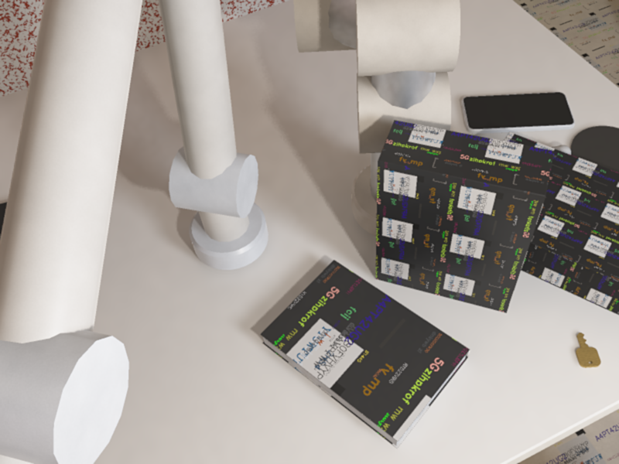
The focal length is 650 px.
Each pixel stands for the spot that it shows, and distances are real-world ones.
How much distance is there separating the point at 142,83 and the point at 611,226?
2.349 ft

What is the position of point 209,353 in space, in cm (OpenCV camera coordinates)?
(-11.4, 13.7, 74.0)

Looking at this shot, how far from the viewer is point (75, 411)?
13.02 inches

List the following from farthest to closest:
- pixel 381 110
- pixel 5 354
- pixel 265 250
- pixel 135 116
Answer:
pixel 135 116 → pixel 265 250 → pixel 381 110 → pixel 5 354

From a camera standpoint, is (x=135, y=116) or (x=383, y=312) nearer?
(x=383, y=312)

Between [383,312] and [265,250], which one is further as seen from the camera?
[265,250]

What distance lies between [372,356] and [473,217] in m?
0.185

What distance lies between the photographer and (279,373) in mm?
719

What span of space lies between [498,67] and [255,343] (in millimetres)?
578

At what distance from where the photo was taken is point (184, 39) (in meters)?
0.602

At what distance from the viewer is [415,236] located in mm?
690

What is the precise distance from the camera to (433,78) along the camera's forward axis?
0.673m

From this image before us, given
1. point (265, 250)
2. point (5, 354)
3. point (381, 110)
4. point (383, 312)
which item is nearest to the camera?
point (5, 354)

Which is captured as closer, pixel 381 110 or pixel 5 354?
pixel 5 354

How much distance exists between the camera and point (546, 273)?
753mm

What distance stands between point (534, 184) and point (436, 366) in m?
0.221

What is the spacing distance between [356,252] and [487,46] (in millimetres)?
449

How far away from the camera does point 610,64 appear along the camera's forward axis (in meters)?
2.383

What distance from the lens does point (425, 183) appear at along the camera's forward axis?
2.037 feet

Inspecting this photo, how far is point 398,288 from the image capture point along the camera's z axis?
774 millimetres

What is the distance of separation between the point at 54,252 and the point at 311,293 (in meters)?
0.432

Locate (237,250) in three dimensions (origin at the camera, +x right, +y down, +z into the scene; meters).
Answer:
(-0.087, 0.022, 0.782)

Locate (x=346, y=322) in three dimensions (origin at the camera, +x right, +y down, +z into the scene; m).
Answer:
(0.041, 0.101, 0.727)
